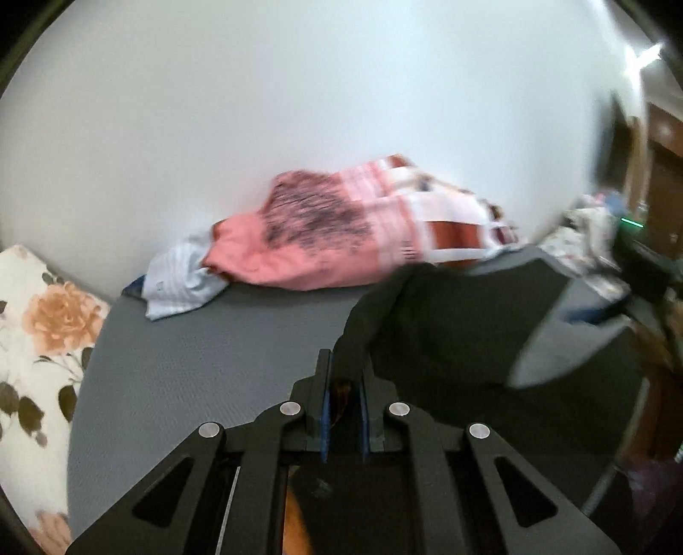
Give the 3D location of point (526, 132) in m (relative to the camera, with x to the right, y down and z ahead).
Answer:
(0.591, -0.507, 0.578)

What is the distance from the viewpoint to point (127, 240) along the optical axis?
389mm

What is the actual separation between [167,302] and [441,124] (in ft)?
2.187

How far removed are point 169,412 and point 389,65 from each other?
26.55 inches

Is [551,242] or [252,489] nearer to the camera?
[252,489]

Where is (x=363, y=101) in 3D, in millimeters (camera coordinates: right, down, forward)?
(40, -367, 417)

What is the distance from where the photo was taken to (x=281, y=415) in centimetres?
7.2

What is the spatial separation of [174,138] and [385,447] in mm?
512

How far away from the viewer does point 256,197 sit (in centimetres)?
45.9

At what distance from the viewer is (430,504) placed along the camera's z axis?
0.040 m

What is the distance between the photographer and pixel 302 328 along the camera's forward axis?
360 mm

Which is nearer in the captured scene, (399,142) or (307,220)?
(307,220)

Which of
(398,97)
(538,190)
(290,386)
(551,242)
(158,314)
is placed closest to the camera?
(290,386)

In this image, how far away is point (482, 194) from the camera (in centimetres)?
65.9

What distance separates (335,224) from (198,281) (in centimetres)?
23.0

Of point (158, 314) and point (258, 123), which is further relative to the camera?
point (258, 123)

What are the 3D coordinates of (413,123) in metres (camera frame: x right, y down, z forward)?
(0.153, -0.360, 0.476)

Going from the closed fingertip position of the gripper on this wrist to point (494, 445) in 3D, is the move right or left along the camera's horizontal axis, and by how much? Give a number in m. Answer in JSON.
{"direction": "right", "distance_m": 0.042}

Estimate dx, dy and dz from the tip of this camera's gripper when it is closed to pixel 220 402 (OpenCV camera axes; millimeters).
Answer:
(-137, 92, 122)

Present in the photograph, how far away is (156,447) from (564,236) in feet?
4.455

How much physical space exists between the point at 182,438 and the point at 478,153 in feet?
2.743

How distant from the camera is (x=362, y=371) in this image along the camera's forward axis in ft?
0.327

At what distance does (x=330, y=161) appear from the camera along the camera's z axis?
0.473 meters

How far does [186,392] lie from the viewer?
0.253 meters

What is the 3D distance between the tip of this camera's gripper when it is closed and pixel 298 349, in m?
0.212

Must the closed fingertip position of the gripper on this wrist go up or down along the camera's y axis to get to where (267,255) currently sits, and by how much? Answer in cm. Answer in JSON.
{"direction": "up", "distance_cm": 8.7}

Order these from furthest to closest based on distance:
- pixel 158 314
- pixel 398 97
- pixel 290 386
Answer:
pixel 398 97 → pixel 158 314 → pixel 290 386
